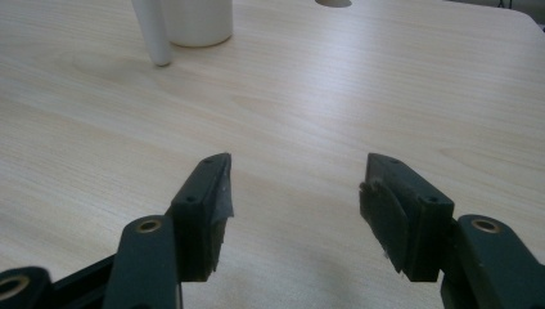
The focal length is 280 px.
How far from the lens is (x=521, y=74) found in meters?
0.253

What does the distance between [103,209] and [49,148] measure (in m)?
0.065

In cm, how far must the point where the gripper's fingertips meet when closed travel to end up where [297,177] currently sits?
4.8

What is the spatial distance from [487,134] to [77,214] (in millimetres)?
255

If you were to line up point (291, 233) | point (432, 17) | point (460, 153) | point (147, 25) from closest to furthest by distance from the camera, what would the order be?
1. point (291, 233)
2. point (460, 153)
3. point (147, 25)
4. point (432, 17)

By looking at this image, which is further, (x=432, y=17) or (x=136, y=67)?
(x=432, y=17)

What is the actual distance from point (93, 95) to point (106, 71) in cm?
3.6

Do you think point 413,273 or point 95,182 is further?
point 95,182

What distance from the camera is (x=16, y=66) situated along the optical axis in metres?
0.232

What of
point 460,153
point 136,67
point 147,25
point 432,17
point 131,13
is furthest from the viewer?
point 432,17

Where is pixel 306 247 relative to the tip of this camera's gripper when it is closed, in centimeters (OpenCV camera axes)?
(0.7, 3.7, 1.8)

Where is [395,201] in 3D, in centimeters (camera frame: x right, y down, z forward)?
(3.5, 1.3, 7.9)

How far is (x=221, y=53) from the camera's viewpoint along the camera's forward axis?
26.1cm

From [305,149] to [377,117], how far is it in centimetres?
6.5

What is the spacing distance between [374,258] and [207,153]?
0.352ft

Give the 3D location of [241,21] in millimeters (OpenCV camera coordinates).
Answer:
(-35, -151, 317)

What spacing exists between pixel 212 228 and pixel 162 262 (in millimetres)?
21

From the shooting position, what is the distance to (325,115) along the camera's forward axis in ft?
0.657

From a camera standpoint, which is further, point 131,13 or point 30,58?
point 131,13

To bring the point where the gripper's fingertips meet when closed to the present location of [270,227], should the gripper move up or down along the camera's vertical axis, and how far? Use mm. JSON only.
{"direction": "down", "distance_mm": 29}

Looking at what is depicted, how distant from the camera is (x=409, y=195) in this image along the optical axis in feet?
0.245

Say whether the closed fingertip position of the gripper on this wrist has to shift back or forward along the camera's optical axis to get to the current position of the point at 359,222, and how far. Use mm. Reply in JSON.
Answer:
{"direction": "forward", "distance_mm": 28}

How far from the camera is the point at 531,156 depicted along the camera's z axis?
0.177 m

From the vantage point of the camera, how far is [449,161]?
0.172 m

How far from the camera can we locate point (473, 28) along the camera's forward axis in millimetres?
329

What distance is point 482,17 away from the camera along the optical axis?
1.170 ft

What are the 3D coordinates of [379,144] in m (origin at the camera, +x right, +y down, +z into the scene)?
(0.070, -0.006, 0.181)
